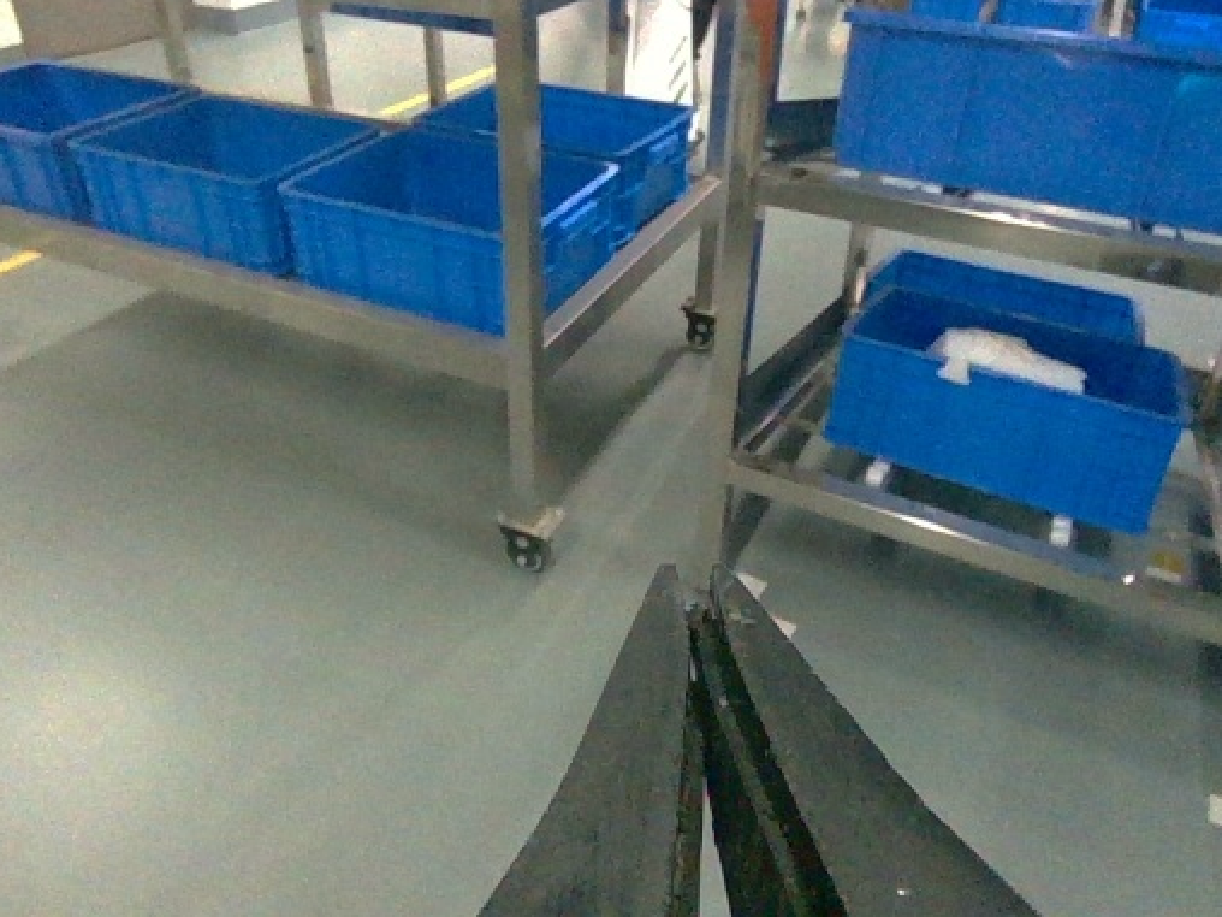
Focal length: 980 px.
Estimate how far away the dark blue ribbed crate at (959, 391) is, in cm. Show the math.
True span ≈ 41.0 cm
Opposite edges: (840, 359), (1171, 450)
Span in pixels = sqrt((1171 - 840)^2 + (450 - 359)^2) = 343 px
Depth = focal length * true span / span in pixels = 980 * 41.0 / 343 = 117.1 cm
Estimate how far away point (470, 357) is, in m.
1.366
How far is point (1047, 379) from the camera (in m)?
1.228
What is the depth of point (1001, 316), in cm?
149.5
